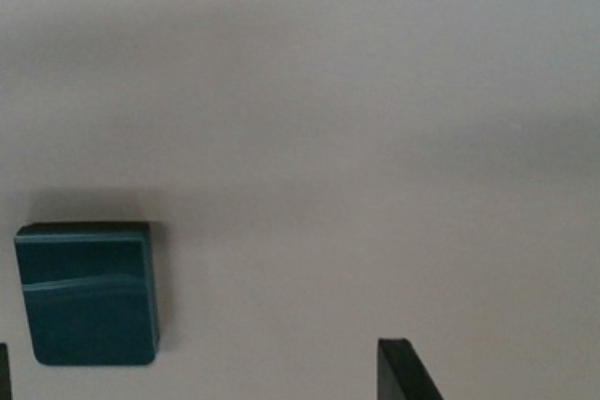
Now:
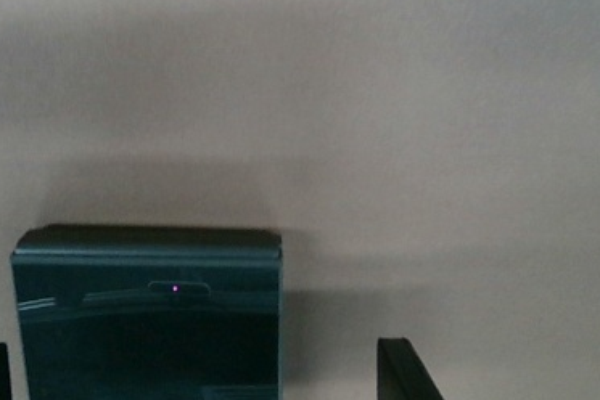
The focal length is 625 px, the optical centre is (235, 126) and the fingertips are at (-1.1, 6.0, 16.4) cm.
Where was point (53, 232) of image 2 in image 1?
[43, 226]
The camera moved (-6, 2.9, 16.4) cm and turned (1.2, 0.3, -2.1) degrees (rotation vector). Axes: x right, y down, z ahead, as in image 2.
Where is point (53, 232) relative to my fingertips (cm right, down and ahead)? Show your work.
Same point in image 1: (43, 226)
Lens distortion: small, but the parallax is too slight for a reliable depth
Estimated depth ≈ 16.8 cm
Right of the camera = (x - centre x) * depth / focal length = (53 - 235) * 16.8 / 625 = -4.9 cm
Down from the camera = (y - centre y) * depth / focal length = (232 - 126) * 16.8 / 625 = 2.8 cm
Offset = (right, down, depth) - fingertips = (-4.9, 2.8, 16.8) - (-1.1, 6.0, 16.4) = (-3.8, -3.2, 0.4) cm
Is that point where the fingertips would close? no
